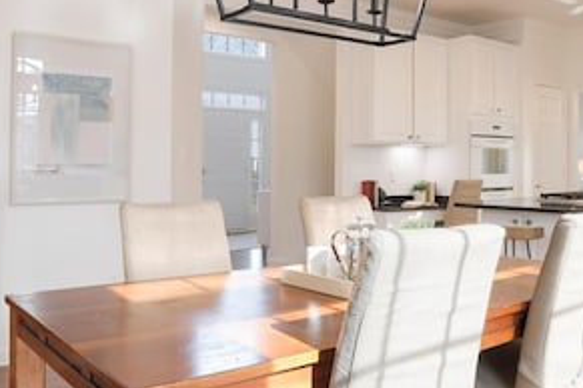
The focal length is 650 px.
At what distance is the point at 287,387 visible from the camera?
1.43 metres

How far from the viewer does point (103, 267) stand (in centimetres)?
416

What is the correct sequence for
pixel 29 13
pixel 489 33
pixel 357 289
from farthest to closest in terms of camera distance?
pixel 489 33 → pixel 29 13 → pixel 357 289

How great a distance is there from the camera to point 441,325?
139 cm

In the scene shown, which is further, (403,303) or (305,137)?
(305,137)

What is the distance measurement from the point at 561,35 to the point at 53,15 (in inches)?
202

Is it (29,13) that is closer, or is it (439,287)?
(439,287)

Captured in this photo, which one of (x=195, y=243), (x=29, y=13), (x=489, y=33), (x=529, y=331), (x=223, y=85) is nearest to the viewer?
(x=529, y=331)

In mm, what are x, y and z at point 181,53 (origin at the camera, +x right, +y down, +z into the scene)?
(-748, -996, 4643)

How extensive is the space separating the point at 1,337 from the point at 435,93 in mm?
3956

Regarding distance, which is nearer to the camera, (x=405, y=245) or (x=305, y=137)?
(x=405, y=245)

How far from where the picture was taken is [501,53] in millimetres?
6078

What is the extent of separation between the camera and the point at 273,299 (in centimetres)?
201

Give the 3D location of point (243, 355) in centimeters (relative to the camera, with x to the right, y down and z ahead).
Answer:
(-9, 34, 144)

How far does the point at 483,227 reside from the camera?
1.44 meters

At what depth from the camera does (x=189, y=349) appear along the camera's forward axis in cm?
150

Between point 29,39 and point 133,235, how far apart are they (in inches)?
74.8

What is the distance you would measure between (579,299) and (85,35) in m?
3.28

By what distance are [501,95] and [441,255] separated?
17.0 feet

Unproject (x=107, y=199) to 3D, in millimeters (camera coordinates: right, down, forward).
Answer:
(-1093, 21, 4150)

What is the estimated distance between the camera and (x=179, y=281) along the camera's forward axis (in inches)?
90.2

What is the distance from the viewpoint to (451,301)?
139 centimetres

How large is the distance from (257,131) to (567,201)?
21.3ft
